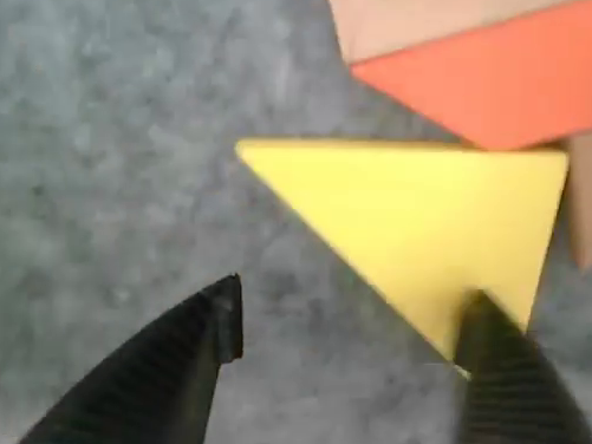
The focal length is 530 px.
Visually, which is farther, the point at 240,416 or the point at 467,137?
the point at 240,416

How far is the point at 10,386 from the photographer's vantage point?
0.15 m

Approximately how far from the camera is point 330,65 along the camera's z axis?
0.11m

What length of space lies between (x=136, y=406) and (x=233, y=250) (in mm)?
50

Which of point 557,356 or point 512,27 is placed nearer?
point 512,27

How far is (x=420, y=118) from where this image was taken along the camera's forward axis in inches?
4.53

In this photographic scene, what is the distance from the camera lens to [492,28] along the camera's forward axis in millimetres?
98

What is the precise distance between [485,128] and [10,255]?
0.11m

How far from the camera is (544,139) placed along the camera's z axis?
4.29 inches

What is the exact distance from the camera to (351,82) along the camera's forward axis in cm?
11.2

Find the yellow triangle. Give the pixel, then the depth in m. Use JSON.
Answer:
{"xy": [427, 210], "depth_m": 0.117}

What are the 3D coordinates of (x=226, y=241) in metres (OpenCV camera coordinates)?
(-0.017, 0.005, 0.129)

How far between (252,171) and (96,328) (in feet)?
0.20

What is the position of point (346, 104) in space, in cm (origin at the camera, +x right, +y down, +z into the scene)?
(1.1, -2.5, 11.4)

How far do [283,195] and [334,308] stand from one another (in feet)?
0.12

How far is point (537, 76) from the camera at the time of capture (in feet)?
0.34

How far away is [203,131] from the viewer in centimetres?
11.6
